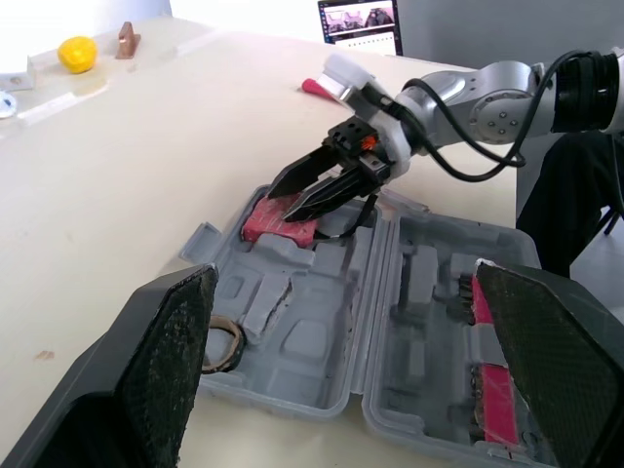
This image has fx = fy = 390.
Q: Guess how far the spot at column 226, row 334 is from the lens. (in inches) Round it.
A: Around 10 inches.
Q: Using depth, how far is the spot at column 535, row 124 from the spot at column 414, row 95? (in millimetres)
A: Around 95 millimetres.
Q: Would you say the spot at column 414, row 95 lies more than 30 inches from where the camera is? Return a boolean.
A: False
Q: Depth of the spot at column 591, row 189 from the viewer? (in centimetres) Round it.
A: Around 86 centimetres.
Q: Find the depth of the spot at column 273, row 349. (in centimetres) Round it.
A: Around 25 centimetres.
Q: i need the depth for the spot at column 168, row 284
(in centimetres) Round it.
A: Around 8 centimetres.
